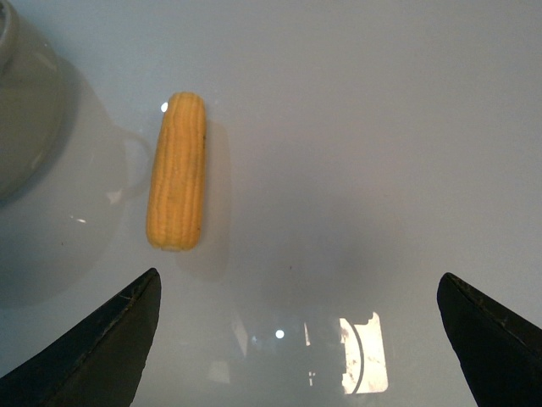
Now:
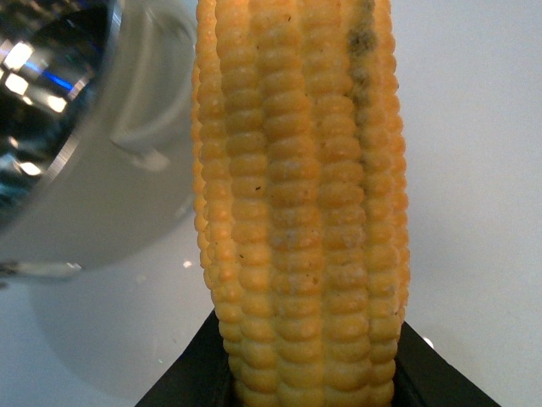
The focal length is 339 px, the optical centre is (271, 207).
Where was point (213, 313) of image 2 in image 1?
on the gripper
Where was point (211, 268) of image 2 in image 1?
moved
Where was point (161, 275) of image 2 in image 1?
[40, 203]
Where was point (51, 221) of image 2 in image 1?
out of view
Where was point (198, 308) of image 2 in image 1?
[72, 215]
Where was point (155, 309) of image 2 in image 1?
[40, 228]
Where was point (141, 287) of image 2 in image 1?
[26, 217]
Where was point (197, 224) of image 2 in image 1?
moved
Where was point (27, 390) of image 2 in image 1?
out of view
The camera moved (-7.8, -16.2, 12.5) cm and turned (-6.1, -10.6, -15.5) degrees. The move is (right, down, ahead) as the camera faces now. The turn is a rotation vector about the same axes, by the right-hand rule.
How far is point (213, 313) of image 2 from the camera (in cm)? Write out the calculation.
In image 1: it moves with the camera, so can't triangulate
Depth ≈ 7.6 cm
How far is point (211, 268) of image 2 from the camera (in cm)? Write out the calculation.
In image 1: it moved, so can't triangulate
Depth ≈ 6.8 cm
